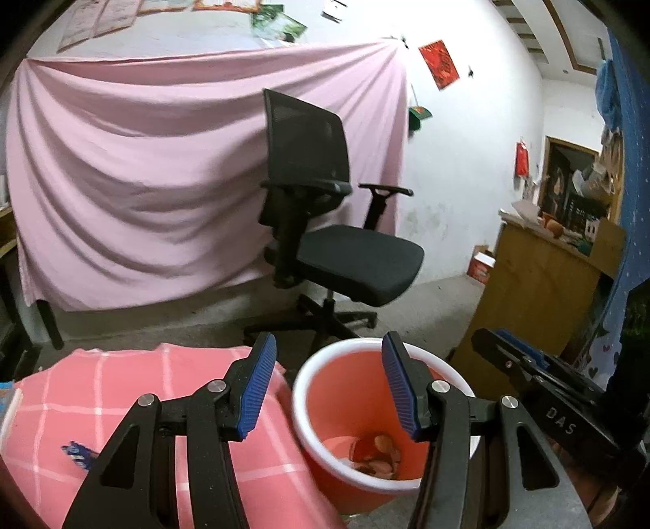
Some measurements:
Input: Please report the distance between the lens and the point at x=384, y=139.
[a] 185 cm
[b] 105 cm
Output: b
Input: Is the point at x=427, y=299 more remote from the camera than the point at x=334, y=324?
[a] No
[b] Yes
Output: b
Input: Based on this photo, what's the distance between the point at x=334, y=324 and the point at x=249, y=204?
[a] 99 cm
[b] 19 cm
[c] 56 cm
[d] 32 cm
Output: c
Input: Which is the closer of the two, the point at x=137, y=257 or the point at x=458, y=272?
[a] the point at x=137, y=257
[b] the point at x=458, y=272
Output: a
